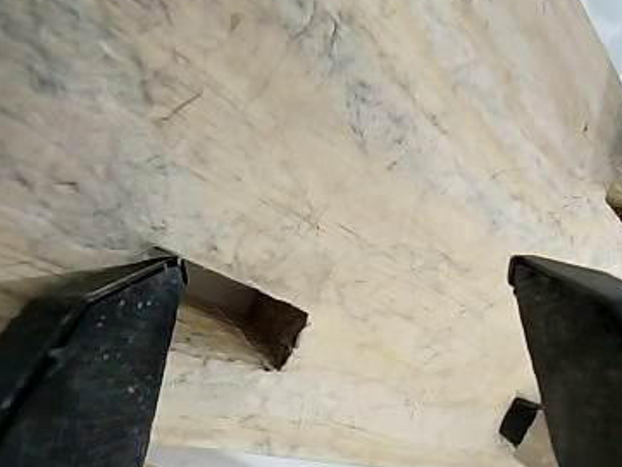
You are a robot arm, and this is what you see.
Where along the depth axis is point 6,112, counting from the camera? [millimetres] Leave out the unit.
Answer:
77
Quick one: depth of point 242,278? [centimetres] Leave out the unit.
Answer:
9.7
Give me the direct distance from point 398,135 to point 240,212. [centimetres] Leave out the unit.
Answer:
3.8
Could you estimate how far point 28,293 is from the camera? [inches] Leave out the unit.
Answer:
3.1
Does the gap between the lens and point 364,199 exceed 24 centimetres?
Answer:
no
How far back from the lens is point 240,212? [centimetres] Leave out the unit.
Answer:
9.3
